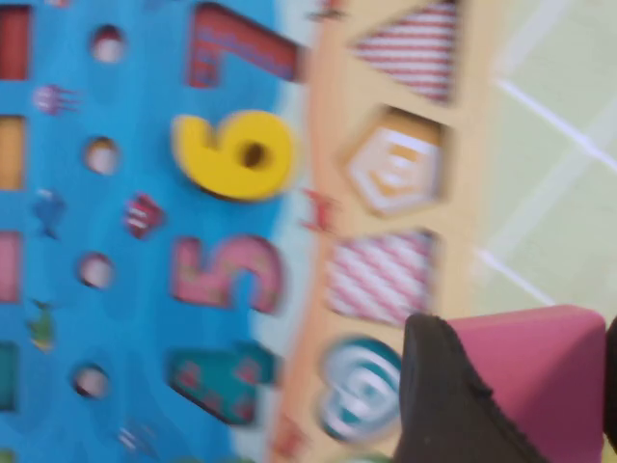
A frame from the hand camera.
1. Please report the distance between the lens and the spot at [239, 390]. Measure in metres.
Approximately 0.205 m.
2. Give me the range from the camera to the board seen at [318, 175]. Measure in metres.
Approximately 0.200 m.
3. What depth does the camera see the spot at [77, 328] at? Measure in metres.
Approximately 0.207 m.
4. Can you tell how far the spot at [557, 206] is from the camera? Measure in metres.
Approximately 0.199 m.
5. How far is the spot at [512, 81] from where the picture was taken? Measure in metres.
Approximately 0.198 m.
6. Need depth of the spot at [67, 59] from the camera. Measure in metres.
Approximately 0.204 m.
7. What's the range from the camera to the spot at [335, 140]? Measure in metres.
Approximately 0.200 m.
